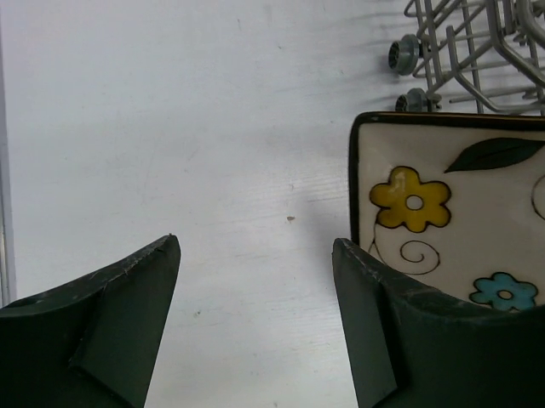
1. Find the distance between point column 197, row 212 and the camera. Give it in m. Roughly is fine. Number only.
0.31
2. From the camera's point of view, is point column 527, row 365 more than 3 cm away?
yes
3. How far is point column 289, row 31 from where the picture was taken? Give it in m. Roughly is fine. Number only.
0.33
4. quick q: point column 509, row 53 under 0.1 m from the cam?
no
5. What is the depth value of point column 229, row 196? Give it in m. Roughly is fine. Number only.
0.31
